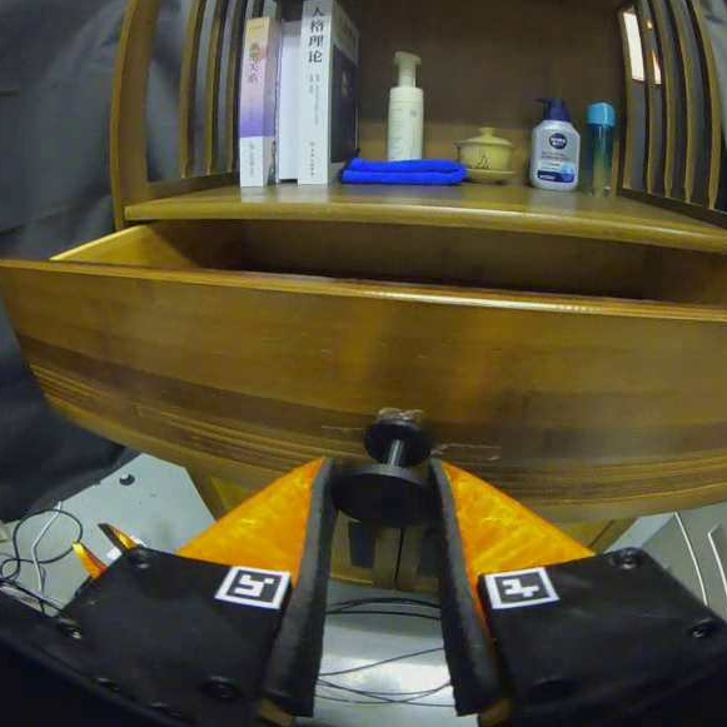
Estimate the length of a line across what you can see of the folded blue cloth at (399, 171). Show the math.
Real size ≈ 13.6 cm
Edges: (342, 171), (466, 173)
Size in the image = √((466 − 342)² + (173 − 171)²) = 124 px
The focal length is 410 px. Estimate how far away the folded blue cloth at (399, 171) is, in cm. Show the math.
Depth = focal length × real size ÷ size in the image = 410 × 13.6 ÷ 124 = 45.0 cm
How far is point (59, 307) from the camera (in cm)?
17.0
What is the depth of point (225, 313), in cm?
14.8
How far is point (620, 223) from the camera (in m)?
0.244
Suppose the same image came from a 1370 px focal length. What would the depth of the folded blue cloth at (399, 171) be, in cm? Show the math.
Depth = focal length × real size ÷ size in the image = 1370 × 13.6 ÷ 124 = 150.3 cm
